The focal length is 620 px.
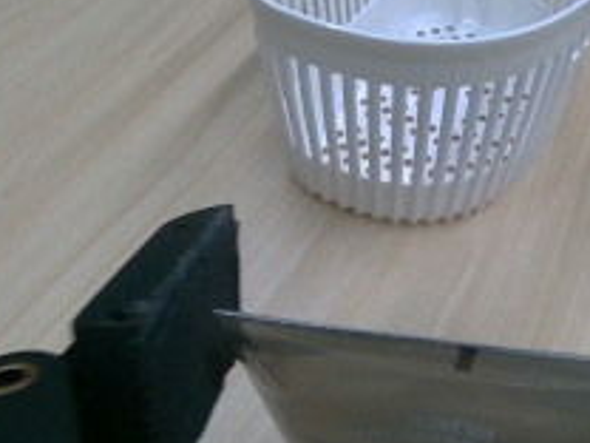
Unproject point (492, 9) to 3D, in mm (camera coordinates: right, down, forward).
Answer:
(103, -111, 308)

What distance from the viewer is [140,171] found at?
0.288 metres

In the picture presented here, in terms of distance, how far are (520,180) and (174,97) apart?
0.563 ft

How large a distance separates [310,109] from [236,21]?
15.3 cm

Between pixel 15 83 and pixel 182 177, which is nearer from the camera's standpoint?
pixel 182 177

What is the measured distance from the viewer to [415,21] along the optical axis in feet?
1.056

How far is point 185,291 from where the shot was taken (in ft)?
0.260

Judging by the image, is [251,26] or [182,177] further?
[251,26]

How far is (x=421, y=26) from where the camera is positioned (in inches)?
12.67

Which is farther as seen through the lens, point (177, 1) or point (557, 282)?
point (177, 1)

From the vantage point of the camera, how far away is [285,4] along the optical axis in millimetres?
233

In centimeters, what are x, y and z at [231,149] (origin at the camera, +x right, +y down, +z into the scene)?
(-2.8, -3.3, 29.0)

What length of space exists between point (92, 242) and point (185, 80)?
0.325ft

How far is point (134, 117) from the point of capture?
30.8cm

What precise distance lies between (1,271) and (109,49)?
0.135 m

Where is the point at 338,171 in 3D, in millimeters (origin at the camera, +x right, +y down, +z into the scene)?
(17, -19, 238)

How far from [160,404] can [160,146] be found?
0.768ft

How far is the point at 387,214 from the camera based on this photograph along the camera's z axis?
251 millimetres

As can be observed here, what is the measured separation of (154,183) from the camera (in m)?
0.283

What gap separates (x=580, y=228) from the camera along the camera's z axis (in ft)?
0.809

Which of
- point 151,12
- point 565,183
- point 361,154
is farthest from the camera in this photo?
point 151,12

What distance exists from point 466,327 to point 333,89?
0.102 m

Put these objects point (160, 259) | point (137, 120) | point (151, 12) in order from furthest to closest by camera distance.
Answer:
point (151, 12) > point (137, 120) > point (160, 259)
